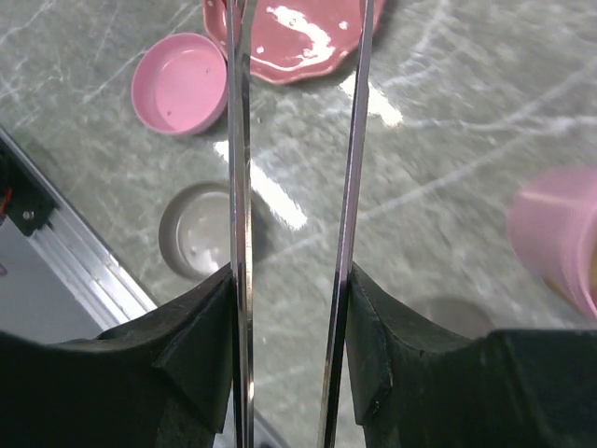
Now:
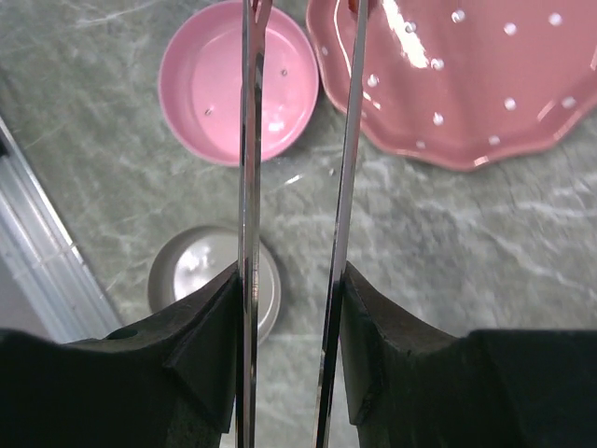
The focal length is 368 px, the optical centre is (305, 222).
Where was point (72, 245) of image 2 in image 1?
[109, 254]
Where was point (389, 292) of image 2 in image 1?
[328, 187]
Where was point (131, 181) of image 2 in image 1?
[137, 187]
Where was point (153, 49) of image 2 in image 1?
[130, 94]
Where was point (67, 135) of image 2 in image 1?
[91, 175]
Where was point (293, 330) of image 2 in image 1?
[275, 250]
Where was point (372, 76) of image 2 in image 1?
[259, 46]
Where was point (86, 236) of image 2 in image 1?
[117, 243]
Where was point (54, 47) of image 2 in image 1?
[73, 120]
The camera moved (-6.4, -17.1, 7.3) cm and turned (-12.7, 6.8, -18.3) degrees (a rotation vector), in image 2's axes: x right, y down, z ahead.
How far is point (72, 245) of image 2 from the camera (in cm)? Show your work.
Same point in image 1: (109, 254)
Lens distortion: small
With the camera's turn undone = (109, 254) rotated by (12.7, -6.8, 18.3) degrees = (57, 95)
Parallax in y = 95 - 245 = -150 px
Pixels from centre = 95 - 222 = -127 px
Depth = (focal length * move down - pixels from centre * move ahead) / parallax = (368 * (-17.1) - (-127) * 7.3) / (-150) = (-6292.8 - (-927.1)) / (-150) = -5365.7 / (-150) = 35.8 cm
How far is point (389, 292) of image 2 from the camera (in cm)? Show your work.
Same point in image 1: (328, 187)
Lens distortion: small
With the camera's turn undone = (328, 187) rotated by (12.7, -6.8, 18.3) degrees = (309, 106)
Parallax in y = 106 - 292 = -186 px
Pixels from centre = 106 - 222 = -116 px
Depth = (focal length * move down - pixels from centre * move ahead) / parallax = (368 * (-17.1) - (-116) * 7.3) / (-186) = (-6292.8 - (-846.8)) / (-186) = -5446 / (-186) = 29.3 cm
